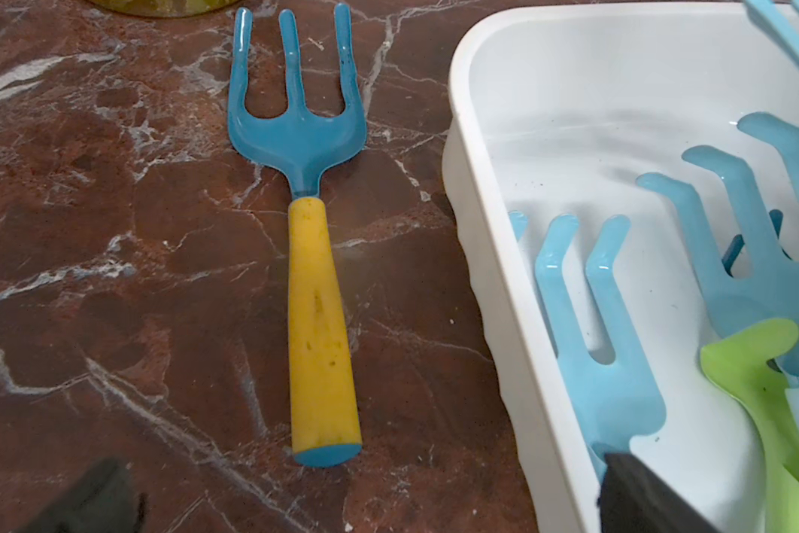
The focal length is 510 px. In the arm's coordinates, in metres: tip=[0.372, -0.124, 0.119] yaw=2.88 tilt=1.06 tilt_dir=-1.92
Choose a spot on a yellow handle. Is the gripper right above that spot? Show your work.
Yellow handle: at (324, 397)
Going straight down, the gripper lands at: (322, 515)
Offset right in the image: about -0.003 m
Offset up in the image: about 0.033 m
Image right, in the arm's axes = (cos(yaw), sin(yaw)) = (cos(2.88), sin(2.88)) = (-0.966, 0.259)
Image up, in the arm's axes = (-sin(yaw), cos(yaw)) = (-0.259, -0.966)
Move = offset right * image right + offset up * image up = -0.003 * (-0.966, 0.259) + 0.033 * (-0.259, -0.966) = (-0.006, -0.033) m
Goal = tip + move = (0.372, -0.124) + (-0.006, -0.033) = (0.366, -0.157) m
Length of the move = sqrt((-0.006)^2 + (-0.033)^2) = 0.034 m
Lined up (within 0.02 m)? 0.034 >= 0.02, so no
